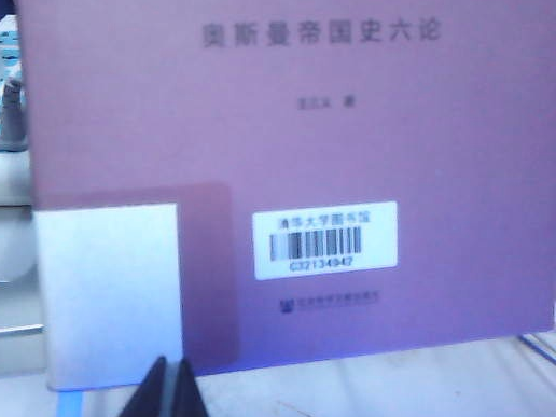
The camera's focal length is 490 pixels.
You're trying to reach the purple book at (297, 125). Move left or right? For the purple book at (297, 125), it's right.
How far must you still advance to be level with the purple book at (297, 125)? Close to 3.6 centimetres.
In the wrist camera, up or down from the end effector centerline, how far is the purple book at (297, 125)? Target offset 3.5 centimetres up.
